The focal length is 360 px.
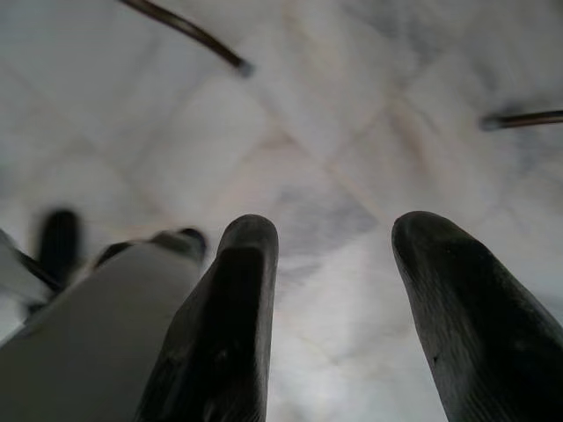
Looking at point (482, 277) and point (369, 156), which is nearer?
point (482, 277)

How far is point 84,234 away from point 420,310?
650 millimetres

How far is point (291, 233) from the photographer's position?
0.635 metres

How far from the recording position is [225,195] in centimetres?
62.8

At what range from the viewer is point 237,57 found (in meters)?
0.594

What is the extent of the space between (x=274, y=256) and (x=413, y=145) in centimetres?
63.2

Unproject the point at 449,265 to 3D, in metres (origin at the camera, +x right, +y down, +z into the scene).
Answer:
(0.033, 0.011, 0.070)

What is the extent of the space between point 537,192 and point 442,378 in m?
0.905

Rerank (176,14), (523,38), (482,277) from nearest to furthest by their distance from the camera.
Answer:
1. (482,277)
2. (176,14)
3. (523,38)

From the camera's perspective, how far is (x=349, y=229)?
2.105ft

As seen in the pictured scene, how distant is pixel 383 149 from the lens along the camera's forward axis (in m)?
0.649

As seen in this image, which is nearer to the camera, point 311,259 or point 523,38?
point 311,259

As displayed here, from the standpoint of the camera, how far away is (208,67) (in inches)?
24.07

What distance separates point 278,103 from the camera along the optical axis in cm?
62.9

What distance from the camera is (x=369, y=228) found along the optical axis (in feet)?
2.115

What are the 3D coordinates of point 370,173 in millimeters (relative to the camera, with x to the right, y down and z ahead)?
(161, -62, 645)

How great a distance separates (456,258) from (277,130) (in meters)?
0.581

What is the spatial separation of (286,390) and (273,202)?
33.6 cm

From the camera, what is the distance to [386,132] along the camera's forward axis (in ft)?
2.136

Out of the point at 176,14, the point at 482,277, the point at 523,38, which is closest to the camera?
the point at 482,277

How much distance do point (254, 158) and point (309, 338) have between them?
33.4 cm

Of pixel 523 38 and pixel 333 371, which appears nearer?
pixel 333 371

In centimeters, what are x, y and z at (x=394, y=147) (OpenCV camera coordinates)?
(20.7, -11.2, 65.3)
